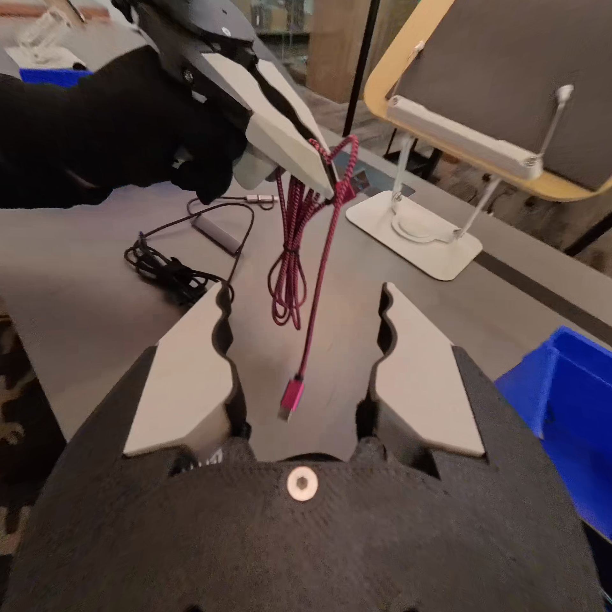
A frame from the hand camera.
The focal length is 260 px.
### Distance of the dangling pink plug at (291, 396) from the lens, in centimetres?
Depth: 26.4 centimetres.

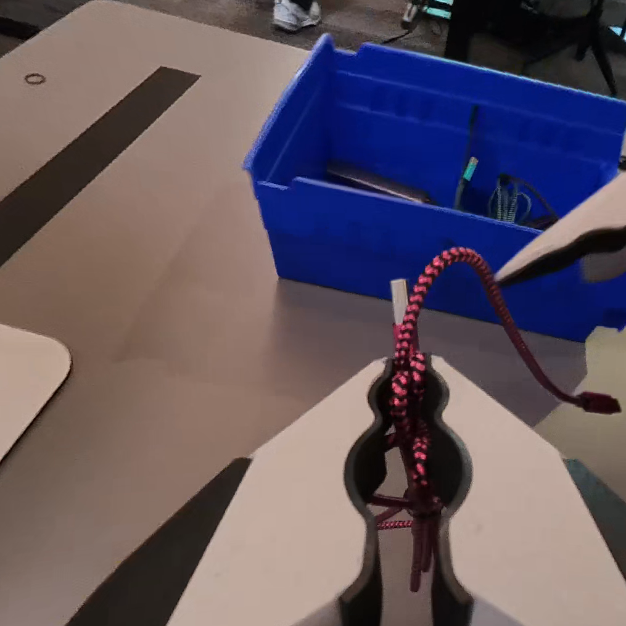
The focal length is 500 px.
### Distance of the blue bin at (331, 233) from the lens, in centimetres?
Depth: 38.7 centimetres.

